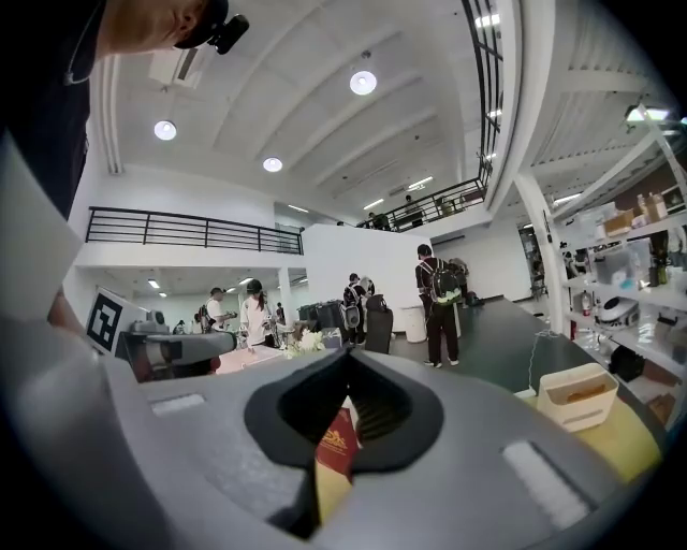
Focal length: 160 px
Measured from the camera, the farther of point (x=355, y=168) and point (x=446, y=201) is point (x=355, y=168).
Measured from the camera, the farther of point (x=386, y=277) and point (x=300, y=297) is point (x=300, y=297).
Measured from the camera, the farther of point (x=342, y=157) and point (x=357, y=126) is point (x=342, y=157).
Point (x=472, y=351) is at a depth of 1.9 m.
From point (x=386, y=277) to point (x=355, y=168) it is 4.8 m.
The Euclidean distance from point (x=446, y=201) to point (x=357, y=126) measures 3.6 m.
